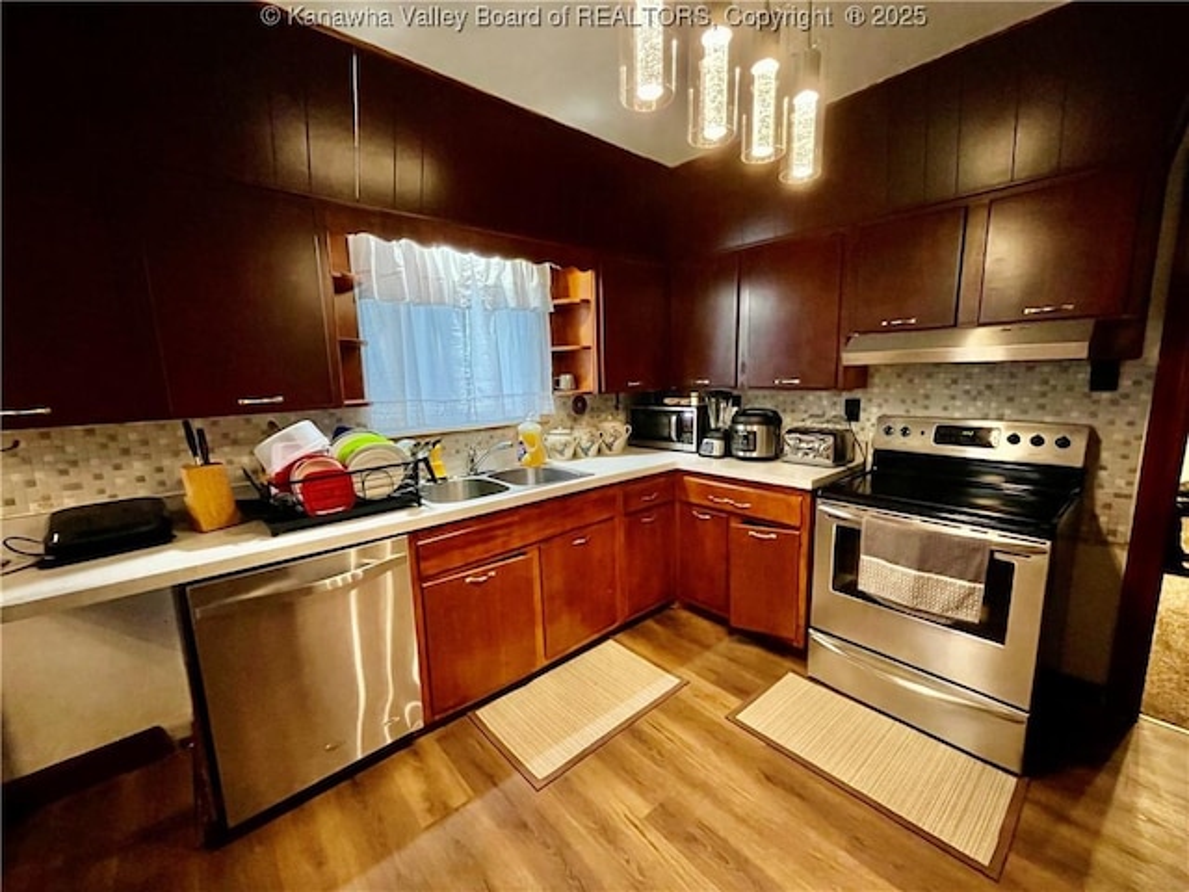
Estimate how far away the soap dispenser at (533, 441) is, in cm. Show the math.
Edge pixels: (528, 420), (534, 467)
Actual size ≈ 25.1 cm
Size in the image = √((534 - 528)² + (467 - 420)²) = 47 px
Focal length ≈ 500 px
Distance from the camera = focal length · actual size / size in the image = 500 · 25.1 / 47 = 267.0 cm
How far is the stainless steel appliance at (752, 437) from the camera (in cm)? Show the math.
Edge pixels: (729, 433), (782, 433)
Actual size ≈ 28.2 cm
Size in the image = 782 - 729 = 53 px
Distance from the camera = focal length · actual size / size in the image = 500 · 28.2 / 53 = 266.0 cm
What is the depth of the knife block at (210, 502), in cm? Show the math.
Edge pixels: (200, 464), (217, 531)
Actual size ≈ 22.9 cm
Size in the image = √((217 - 200)² + (531 - 464)²) = 69 px
Distance from the camera = focal length · actual size / size in the image = 500 · 22.9 / 69 = 165.9 cm
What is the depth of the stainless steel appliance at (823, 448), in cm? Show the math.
Edge pixels: (782, 444), (855, 448)
Actual size ≈ 37.5 cm
Size in the image = √((855 - 782)² + (448 - 444)²) = 73 px
Distance from the camera = focal length · actual size / size in the image = 500 · 37.5 / 73 = 256.8 cm
